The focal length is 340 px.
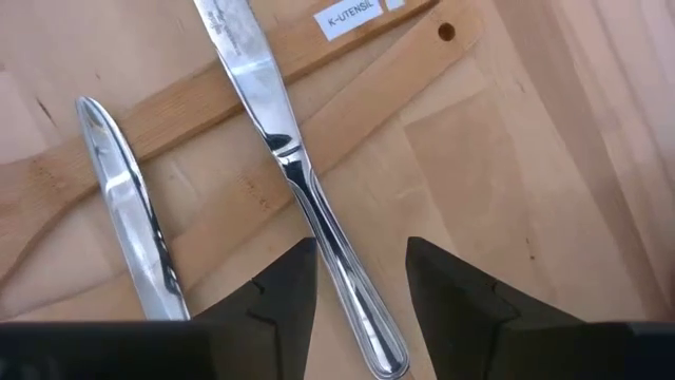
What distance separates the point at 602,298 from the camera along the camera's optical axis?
0.170 metres

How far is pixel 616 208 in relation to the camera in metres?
0.170

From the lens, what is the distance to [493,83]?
160 millimetres

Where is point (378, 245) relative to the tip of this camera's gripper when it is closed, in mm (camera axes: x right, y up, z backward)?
(9, -6, -45)

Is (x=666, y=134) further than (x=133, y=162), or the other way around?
(x=666, y=134)

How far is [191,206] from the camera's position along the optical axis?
14.4cm

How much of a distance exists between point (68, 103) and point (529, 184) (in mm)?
206

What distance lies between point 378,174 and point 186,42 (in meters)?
0.099

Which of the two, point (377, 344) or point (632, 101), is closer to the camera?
point (377, 344)

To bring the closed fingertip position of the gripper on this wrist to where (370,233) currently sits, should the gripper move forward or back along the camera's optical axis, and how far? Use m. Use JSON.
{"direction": "forward", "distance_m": 0.045}

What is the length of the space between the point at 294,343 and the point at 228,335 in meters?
0.039

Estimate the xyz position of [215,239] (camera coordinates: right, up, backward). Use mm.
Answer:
(-49, -20, -141)

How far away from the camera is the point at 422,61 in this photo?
149 millimetres

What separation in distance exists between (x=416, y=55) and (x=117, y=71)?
4.92 inches

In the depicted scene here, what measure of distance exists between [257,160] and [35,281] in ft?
0.329

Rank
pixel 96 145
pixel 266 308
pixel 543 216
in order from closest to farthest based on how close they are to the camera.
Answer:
pixel 266 308 → pixel 96 145 → pixel 543 216

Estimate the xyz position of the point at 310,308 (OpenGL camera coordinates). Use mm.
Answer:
(-6, -32, -92)

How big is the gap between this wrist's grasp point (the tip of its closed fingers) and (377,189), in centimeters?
4.9

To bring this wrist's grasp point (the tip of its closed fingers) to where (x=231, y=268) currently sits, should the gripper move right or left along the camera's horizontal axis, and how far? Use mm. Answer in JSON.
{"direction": "left", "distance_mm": 54}

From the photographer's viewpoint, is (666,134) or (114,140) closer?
(114,140)

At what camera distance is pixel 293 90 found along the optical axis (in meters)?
0.148

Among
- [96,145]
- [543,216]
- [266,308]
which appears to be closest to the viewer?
[266,308]

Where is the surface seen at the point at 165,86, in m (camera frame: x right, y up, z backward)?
(-0.070, 0.043, -0.141)

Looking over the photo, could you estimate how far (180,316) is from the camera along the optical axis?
134 millimetres

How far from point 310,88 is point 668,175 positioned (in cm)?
18.7

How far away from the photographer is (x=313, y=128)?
146 mm

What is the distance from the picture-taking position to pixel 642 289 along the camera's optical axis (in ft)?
0.568
